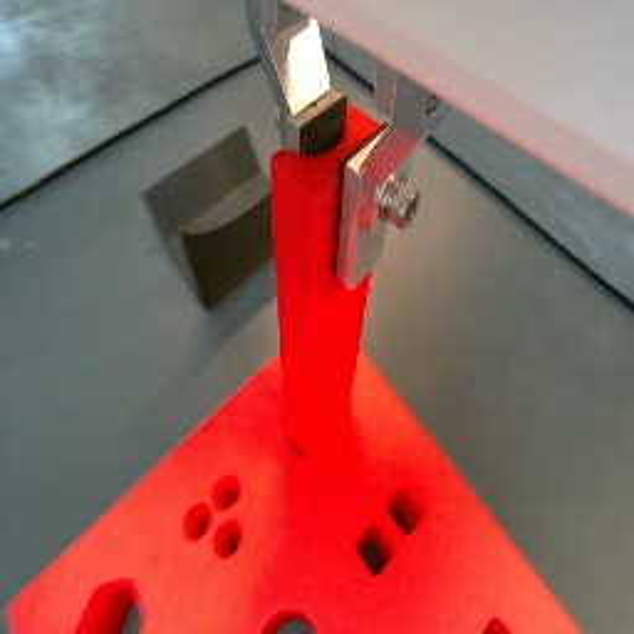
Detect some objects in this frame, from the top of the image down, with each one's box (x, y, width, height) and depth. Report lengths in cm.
- red board with holes: [7, 111, 573, 523]; 22.7 cm
- dark gray curved block: [144, 129, 128, 178]; 39.5 cm

